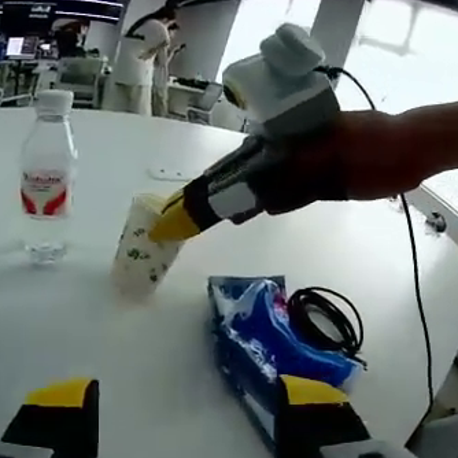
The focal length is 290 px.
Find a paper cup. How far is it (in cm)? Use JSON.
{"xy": [143, 262], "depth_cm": 26.4}
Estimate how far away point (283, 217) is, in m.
0.555
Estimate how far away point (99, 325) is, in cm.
24.6
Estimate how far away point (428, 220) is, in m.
1.245
